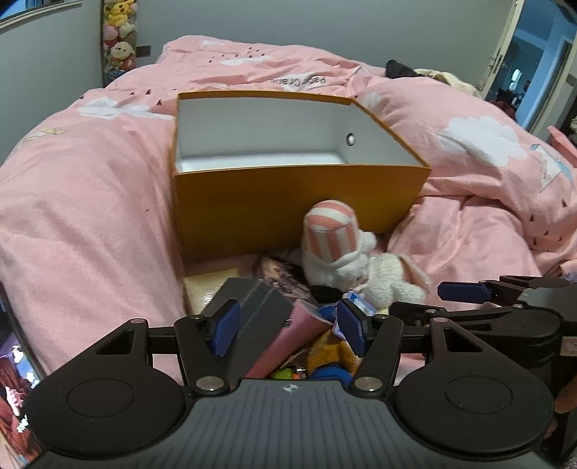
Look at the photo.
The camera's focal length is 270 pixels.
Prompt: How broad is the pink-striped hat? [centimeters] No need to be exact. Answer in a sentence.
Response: It measures about 5 cm.

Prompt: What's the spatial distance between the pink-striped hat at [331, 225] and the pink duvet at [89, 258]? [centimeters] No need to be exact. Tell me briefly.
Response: roughly 21 cm

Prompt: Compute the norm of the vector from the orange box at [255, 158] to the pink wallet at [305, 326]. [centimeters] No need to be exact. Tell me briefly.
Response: About 30 cm, straight-line.

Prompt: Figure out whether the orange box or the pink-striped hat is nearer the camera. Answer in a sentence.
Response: The nearer one is the pink-striped hat.

